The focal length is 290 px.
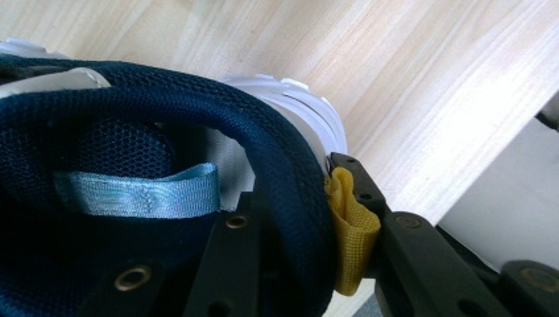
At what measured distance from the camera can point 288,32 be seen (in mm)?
195

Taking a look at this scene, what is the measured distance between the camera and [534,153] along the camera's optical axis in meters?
0.309

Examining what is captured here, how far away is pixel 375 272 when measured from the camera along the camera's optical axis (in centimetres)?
7.7

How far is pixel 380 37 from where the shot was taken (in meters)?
0.195

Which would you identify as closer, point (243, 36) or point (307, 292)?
point (307, 292)

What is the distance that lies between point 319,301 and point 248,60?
0.548 ft

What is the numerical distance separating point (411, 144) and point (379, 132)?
2.6 centimetres

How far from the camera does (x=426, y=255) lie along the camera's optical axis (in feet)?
0.200

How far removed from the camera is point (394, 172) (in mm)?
214

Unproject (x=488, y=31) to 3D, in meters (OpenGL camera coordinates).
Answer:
(0.141, 0.086, -0.192)

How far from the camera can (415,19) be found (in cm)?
19.2

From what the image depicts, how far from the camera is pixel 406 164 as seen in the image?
212 mm

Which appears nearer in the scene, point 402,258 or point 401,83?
point 402,258

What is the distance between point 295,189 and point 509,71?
0.208 m

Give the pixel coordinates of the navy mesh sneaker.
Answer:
(132, 119)

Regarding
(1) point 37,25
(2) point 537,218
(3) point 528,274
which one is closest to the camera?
(3) point 528,274

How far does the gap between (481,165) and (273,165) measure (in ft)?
0.660

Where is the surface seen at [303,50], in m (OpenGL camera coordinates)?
(0.017, 0.075, -0.198)
